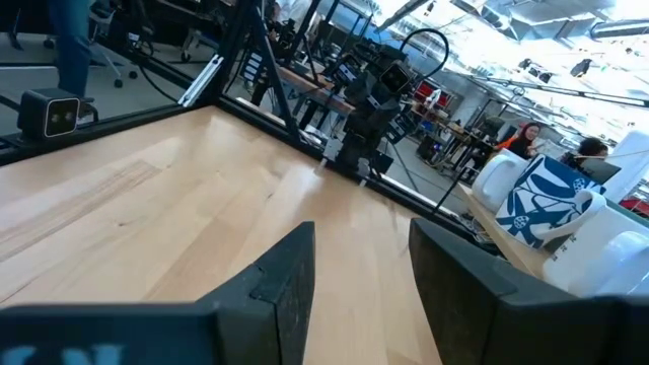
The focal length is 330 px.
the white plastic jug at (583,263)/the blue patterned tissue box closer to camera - the white plastic jug
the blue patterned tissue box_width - 10.4 cm
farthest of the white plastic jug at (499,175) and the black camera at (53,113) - the white plastic jug
